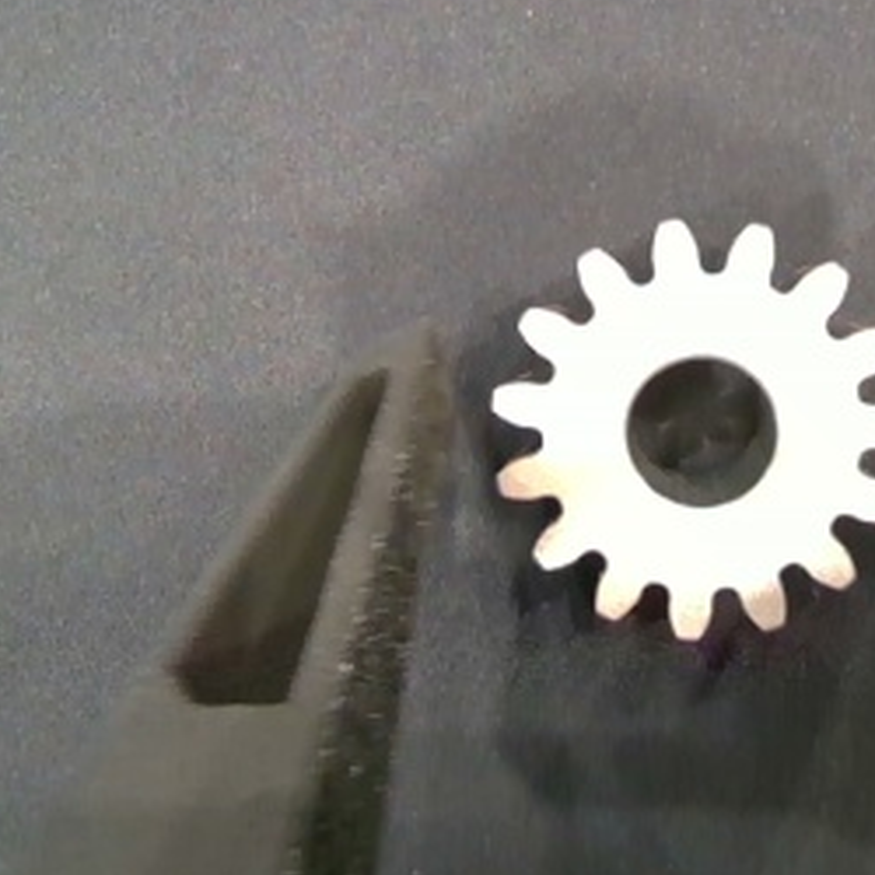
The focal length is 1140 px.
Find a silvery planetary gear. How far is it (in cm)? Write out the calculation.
Location: (691, 316)
Endpoints: (687, 230), (719, 590)
Span in pixels = √((719 - 687)² + (590 - 230)²) = 361 px
True span ≈ 3.7 cm
Depth = focal length · true span / span in pixels = 1140 · 3.7 / 361 = 11.7 cm
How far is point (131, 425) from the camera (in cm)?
14.2
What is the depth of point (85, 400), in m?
0.14
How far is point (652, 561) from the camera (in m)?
0.12
